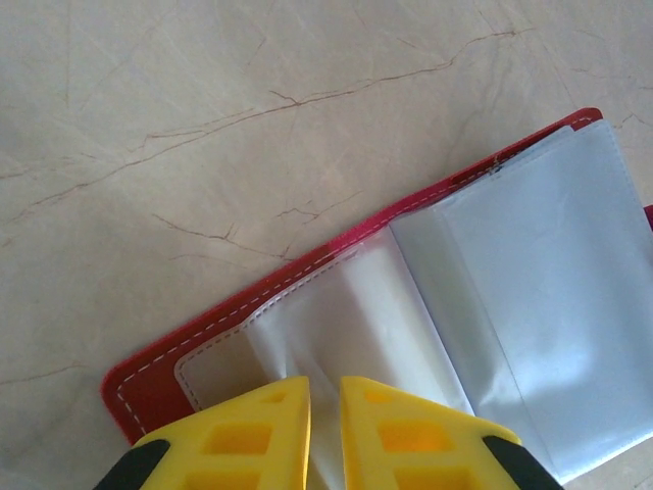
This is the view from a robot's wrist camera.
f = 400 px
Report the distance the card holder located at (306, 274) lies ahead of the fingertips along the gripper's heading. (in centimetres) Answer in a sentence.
The card holder located at (306, 274) lies ahead of the gripper tips, along the gripper axis, by 2.0 centimetres.
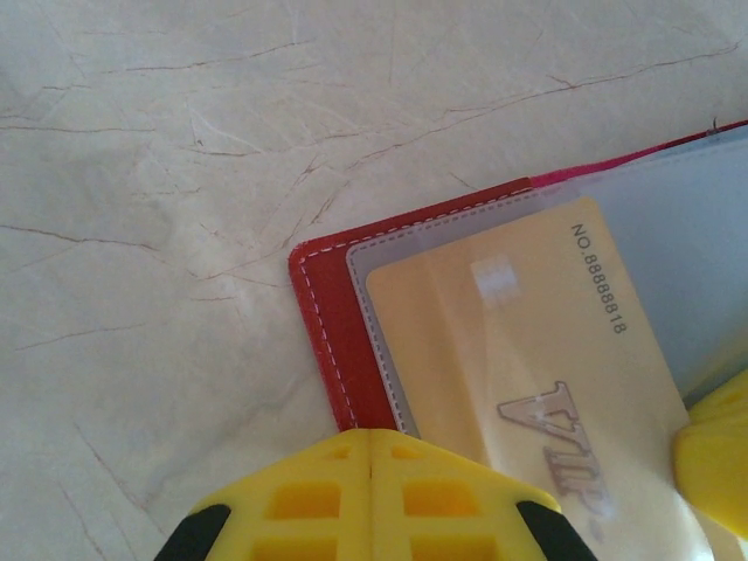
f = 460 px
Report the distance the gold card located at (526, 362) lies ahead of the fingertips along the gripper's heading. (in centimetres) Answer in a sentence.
The gold card located at (526, 362) lies ahead of the gripper tips, along the gripper axis, by 1.2 centimetres.
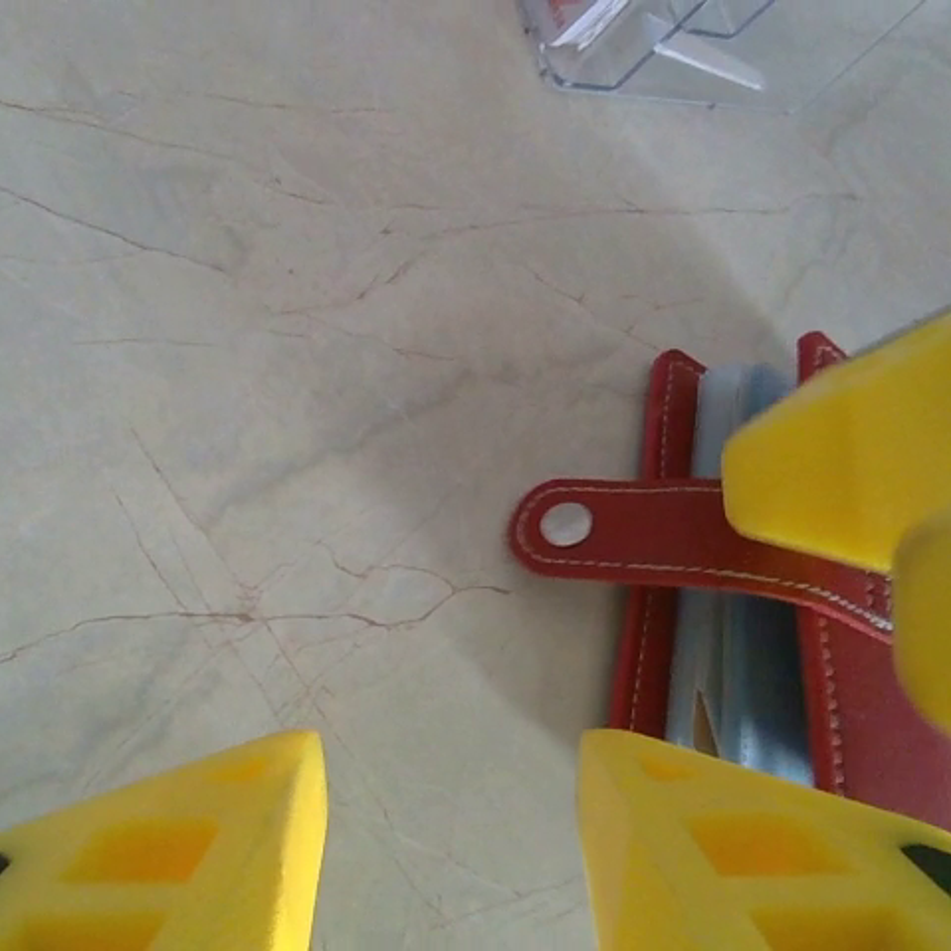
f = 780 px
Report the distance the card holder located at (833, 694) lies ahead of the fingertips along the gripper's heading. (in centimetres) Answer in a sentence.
The card holder located at (833, 694) lies ahead of the gripper tips, along the gripper axis, by 2.7 centimetres.
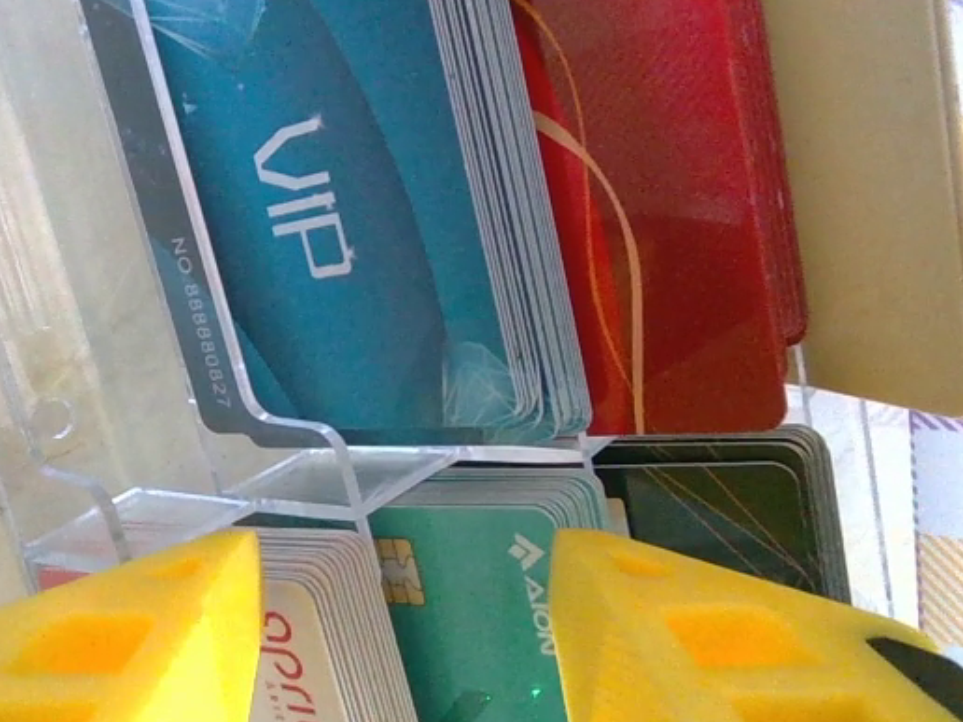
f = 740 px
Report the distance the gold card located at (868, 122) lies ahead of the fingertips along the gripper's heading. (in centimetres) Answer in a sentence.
The gold card located at (868, 122) lies ahead of the gripper tips, along the gripper axis, by 2.2 centimetres.
